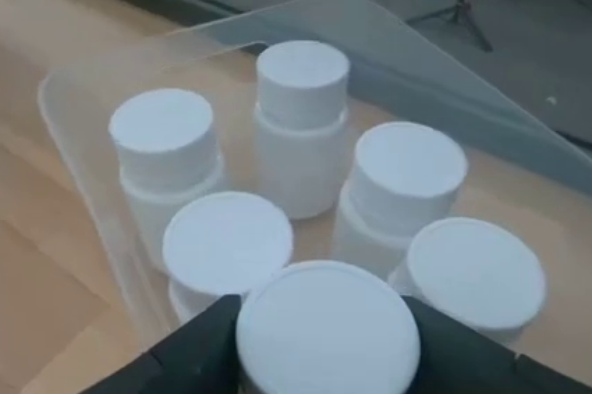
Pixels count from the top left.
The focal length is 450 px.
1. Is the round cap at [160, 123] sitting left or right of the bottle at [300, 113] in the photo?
Left
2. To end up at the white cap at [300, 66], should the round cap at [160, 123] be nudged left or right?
Right
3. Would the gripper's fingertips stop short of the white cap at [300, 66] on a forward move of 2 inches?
Yep
